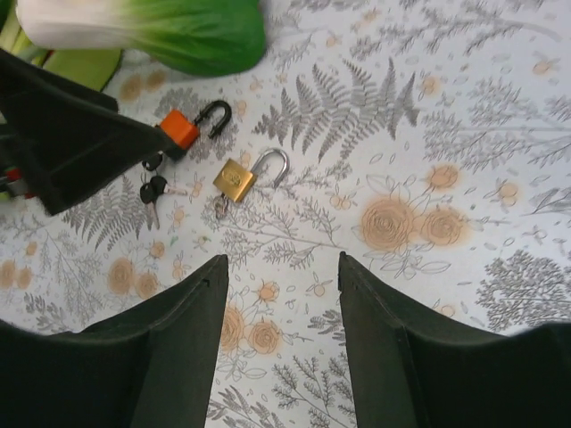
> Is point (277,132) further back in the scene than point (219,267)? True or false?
true
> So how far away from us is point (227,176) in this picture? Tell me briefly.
The distance from the camera to point (227,176) is 0.343 metres.
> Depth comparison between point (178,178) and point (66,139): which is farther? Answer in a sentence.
Of point (178,178) and point (66,139), the more remote from the camera is point (178,178).
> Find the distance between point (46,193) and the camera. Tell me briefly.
The image puts point (46,193) at a depth of 0.184 metres.
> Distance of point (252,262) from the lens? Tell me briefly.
The range from the camera to point (252,262) is 0.323 metres.
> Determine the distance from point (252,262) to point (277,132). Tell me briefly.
From point (252,262) to point (277,132) it is 0.128 metres.
